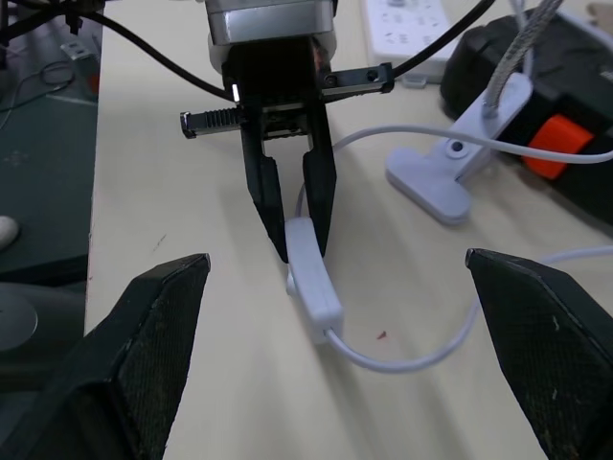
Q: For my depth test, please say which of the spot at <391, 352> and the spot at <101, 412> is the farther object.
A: The spot at <391, 352>
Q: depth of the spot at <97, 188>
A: 26.7 centimetres
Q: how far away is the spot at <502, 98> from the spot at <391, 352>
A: 18.9 centimetres
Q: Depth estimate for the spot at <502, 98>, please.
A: 26.0 centimetres
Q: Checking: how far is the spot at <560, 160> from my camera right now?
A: 25.3 centimetres
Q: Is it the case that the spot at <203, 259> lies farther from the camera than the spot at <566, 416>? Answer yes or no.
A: Yes
